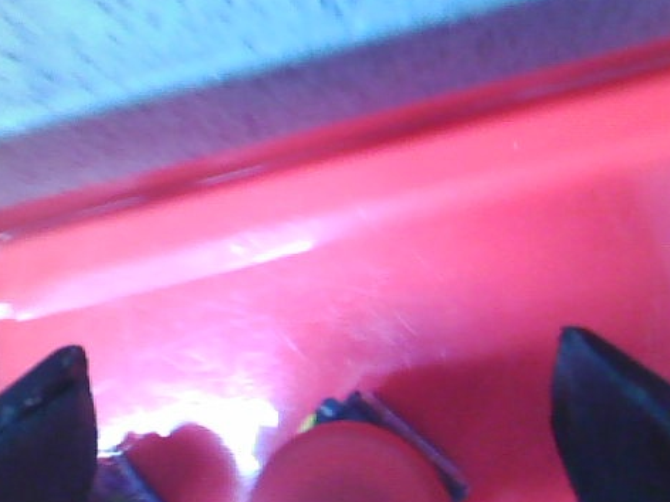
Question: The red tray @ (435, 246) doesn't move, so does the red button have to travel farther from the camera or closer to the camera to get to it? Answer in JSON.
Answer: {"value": "farther"}

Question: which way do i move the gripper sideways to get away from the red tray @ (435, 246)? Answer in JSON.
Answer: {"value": "left"}

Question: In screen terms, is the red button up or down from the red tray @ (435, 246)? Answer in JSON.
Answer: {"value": "down"}

